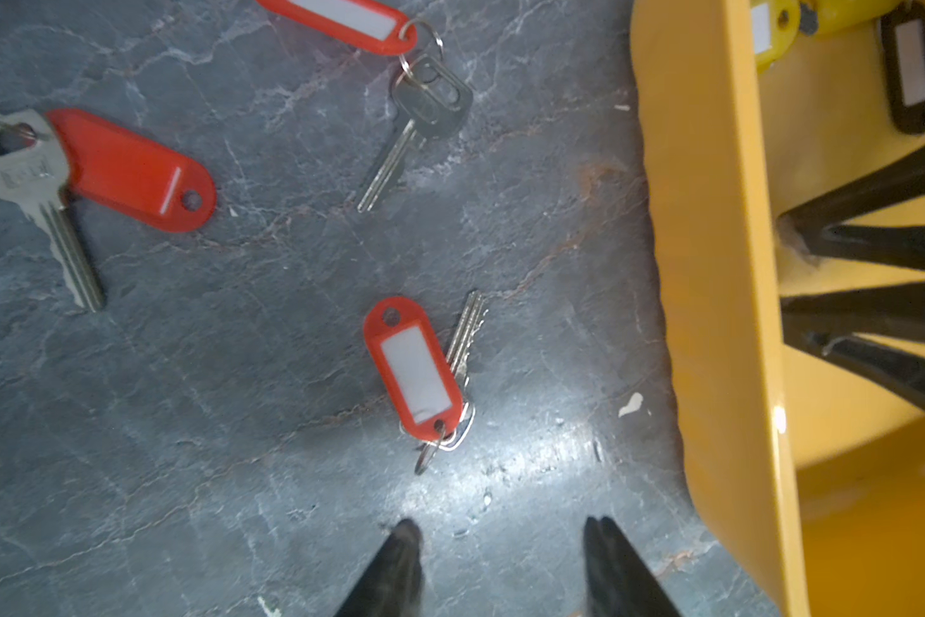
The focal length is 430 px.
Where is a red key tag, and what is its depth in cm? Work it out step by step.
Location: (403, 345)
Edge pixels: (383, 301), (443, 436)
Size in pixels = sqrt((443 - 383)**2 + (436 - 301)**2) = 148 px
Real size ~ 4.9 cm
Distance from the camera = focal length * real size / size in pixels = 430 * 4.9 / 148 = 14.2 cm
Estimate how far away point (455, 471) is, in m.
0.15
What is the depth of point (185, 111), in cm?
12.9
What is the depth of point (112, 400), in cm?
13.1
